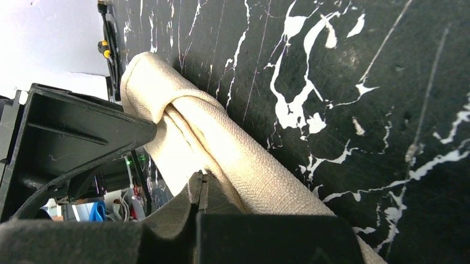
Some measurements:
Relative to my fingertips, how far to the side is the cloth at pixel [200, 140]?
Answer: left 1 mm
How far does the TCP still need to travel forward to reach the level of the cloth at pixel [200, 140]?
Answer: 16 mm
